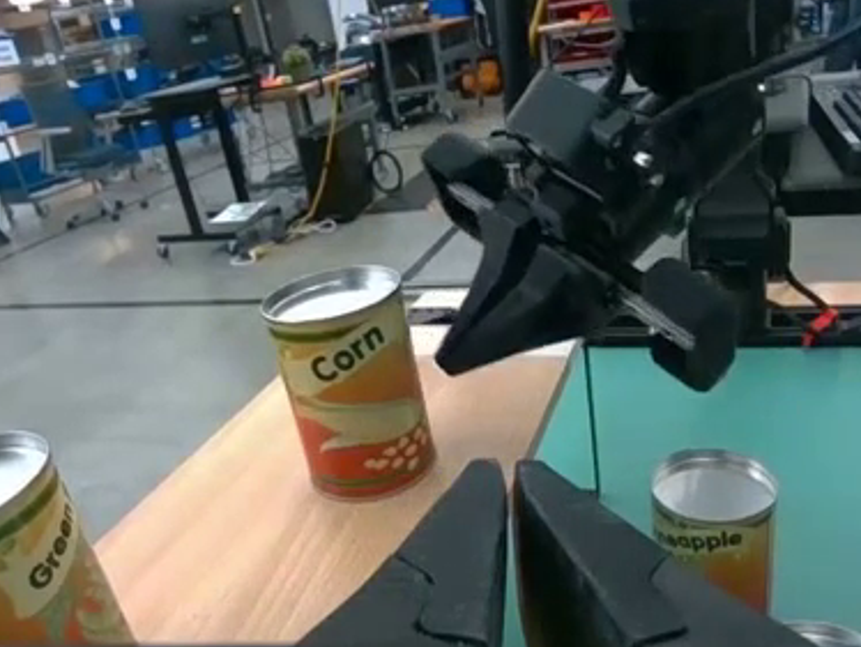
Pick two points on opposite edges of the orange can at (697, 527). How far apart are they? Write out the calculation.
Real size ≈ 6.1 cm
Edges: (654, 524), (773, 533)
Apparent size = √((773 − 654)² + (533 − 524)²) = 119 px
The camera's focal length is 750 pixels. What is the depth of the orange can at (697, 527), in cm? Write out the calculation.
Depth = focal length × real size / apparent size = 750 × 6.1 / 119 = 38.4 cm
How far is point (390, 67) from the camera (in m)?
5.489
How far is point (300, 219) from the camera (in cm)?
462.0
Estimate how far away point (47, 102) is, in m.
5.165
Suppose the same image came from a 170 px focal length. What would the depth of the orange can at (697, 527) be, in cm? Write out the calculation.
Depth = focal length × real size / apparent size = 170 × 6.1 / 119 = 8.7 cm
